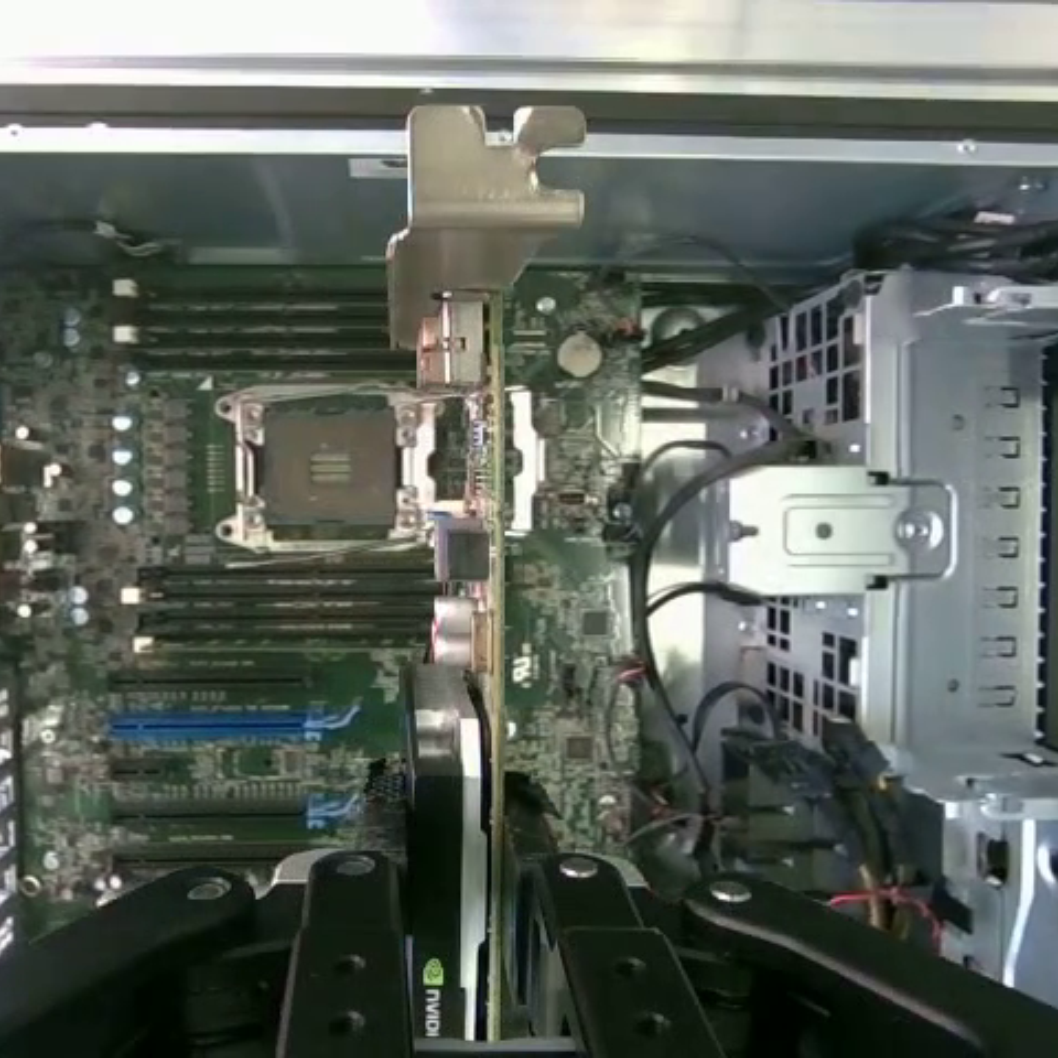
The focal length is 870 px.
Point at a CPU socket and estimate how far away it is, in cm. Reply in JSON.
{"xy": [331, 457], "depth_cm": 39.4}
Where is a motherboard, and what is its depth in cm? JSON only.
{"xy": [212, 589], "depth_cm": 39.3}
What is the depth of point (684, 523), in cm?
41.0
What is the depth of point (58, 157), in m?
0.251
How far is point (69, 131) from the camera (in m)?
0.243
